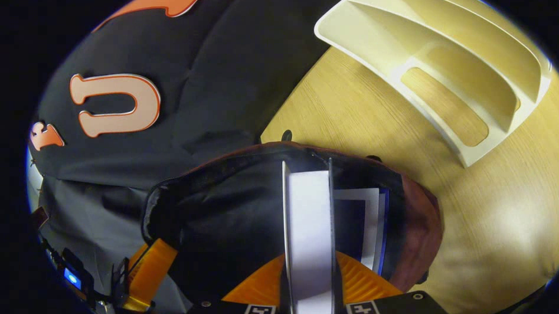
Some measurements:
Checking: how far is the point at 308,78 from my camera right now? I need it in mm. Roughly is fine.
512 millimetres
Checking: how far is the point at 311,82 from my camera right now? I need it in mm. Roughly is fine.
498 millimetres
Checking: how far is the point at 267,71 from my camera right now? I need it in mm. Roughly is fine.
456 millimetres
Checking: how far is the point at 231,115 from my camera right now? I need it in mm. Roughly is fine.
562 millimetres
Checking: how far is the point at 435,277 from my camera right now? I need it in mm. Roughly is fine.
149 millimetres
